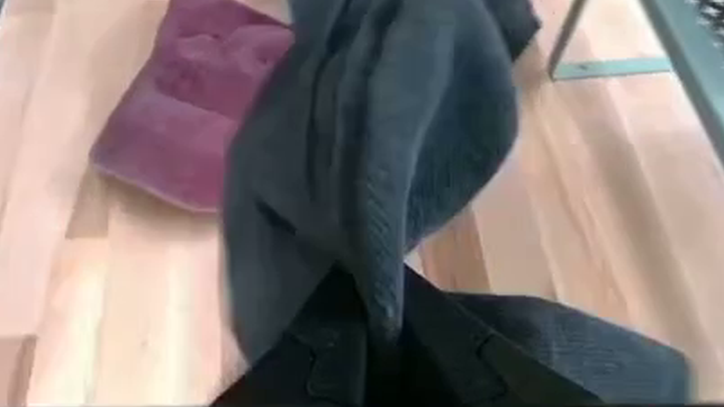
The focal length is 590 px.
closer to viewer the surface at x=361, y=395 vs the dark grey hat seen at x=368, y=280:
the surface at x=361, y=395
